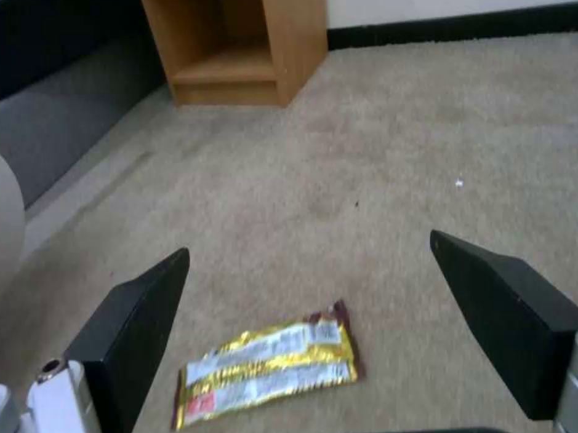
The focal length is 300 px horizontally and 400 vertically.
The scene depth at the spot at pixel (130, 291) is 96 millimeters.
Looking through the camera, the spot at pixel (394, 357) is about 310 millimeters away.
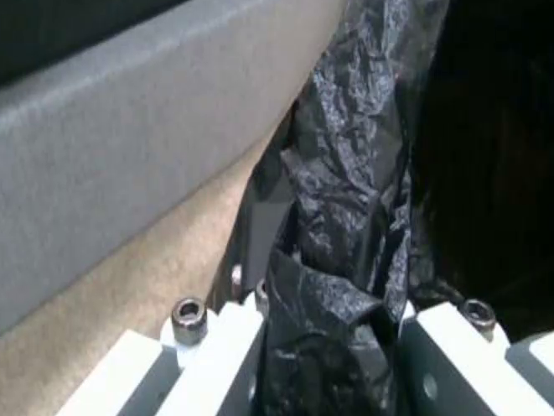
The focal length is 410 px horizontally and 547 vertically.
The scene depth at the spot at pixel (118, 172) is 409 millimeters.
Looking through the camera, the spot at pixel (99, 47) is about 358 millimeters away.
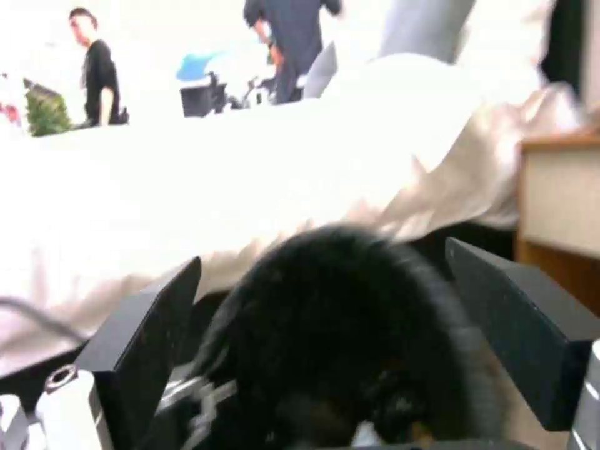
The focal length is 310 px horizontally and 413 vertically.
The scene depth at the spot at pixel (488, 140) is 565 millimeters.
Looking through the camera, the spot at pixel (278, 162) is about 568 millimeters away.
